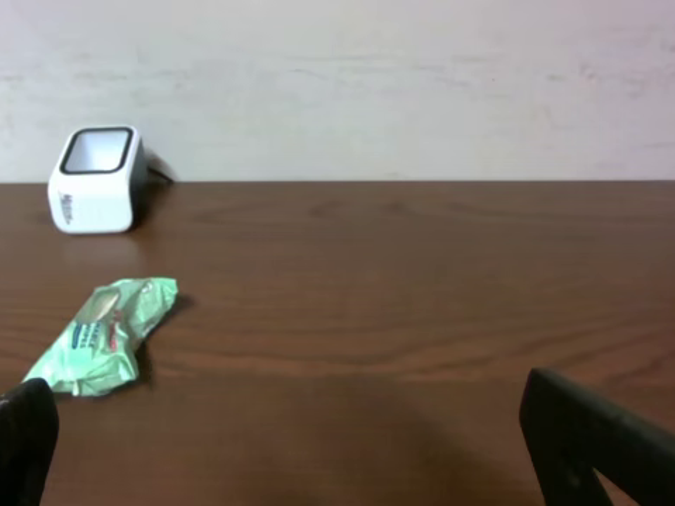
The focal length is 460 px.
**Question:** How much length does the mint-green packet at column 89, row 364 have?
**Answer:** About 0.104 meters

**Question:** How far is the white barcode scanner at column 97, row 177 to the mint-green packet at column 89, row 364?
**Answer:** About 0.253 meters

